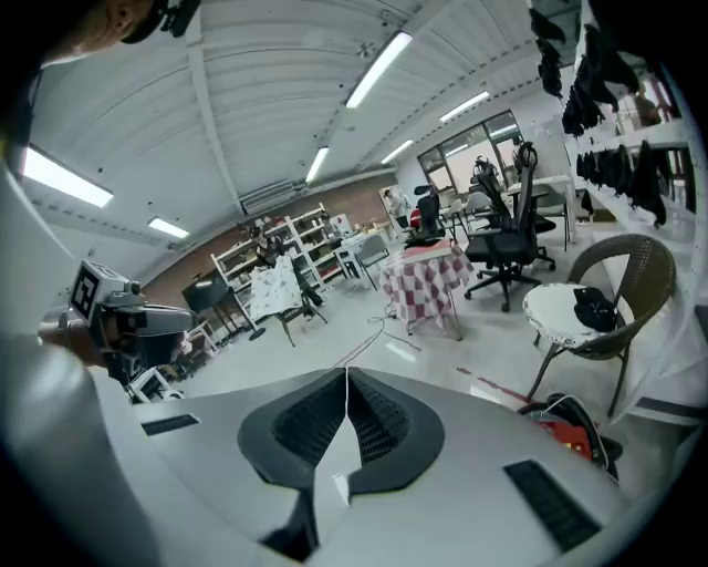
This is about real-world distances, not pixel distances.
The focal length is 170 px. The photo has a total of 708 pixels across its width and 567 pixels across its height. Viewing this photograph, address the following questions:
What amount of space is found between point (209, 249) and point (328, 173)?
3.578 m

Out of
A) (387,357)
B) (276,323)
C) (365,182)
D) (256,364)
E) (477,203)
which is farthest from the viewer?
(365,182)

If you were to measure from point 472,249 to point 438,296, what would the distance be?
2.011 feet

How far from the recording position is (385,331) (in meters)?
1.524

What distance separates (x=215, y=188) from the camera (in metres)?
2.240

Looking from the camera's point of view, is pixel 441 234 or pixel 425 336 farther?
pixel 441 234

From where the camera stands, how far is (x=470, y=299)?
132.0 centimetres

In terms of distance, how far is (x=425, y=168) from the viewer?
4.476m

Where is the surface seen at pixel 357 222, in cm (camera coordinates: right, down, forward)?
(20.1, -175.7, 445.5)

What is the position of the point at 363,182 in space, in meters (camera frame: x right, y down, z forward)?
(0.380, -3.066, 4.493)

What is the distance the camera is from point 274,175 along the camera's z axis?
3.022m

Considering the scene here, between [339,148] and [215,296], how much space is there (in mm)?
4352

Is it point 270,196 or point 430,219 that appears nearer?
point 430,219

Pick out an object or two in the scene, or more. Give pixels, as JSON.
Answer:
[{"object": "red vacuum cleaner", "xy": [572, 434]}]

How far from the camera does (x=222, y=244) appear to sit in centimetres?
332.5

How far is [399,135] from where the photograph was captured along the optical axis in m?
3.065

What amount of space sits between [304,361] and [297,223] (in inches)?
130.63

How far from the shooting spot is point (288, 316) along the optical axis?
7.043ft
